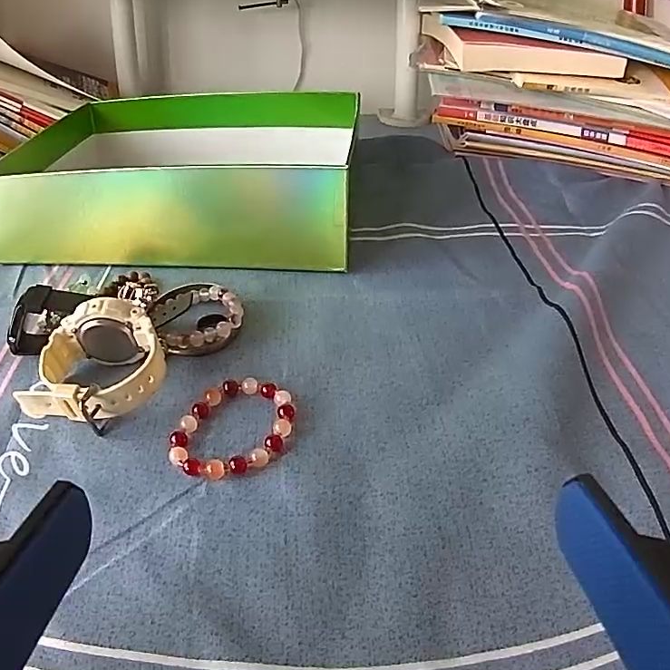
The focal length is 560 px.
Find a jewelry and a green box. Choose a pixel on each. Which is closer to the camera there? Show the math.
Jewelry: pixel (250, 386), depth: about 27.1 cm
Green box: pixel (169, 178), depth: about 32.9 cm
Comparison: 27.1 < 32.9
Closer to the camera: jewelry
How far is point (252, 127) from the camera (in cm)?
50.4
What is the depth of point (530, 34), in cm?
43.5
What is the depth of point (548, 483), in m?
0.22
